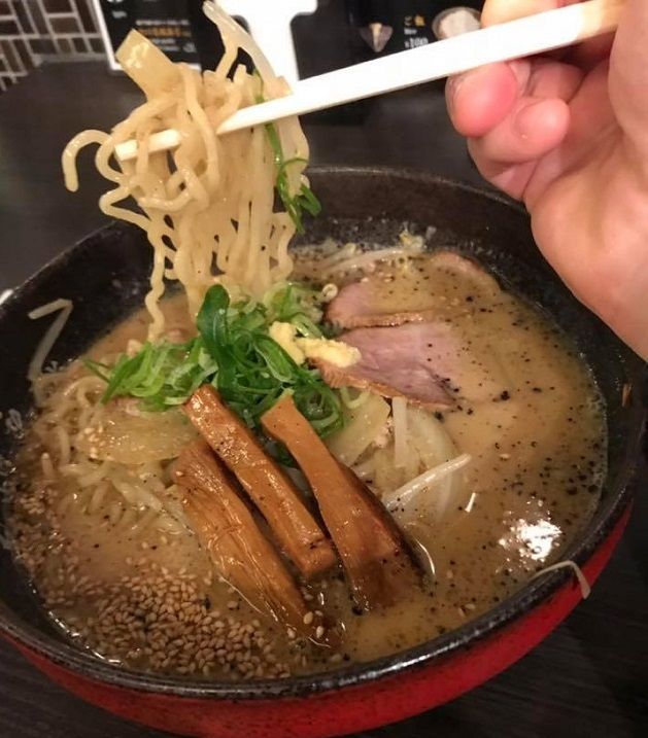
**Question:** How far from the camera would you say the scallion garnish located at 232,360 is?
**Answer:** 15.3 in.

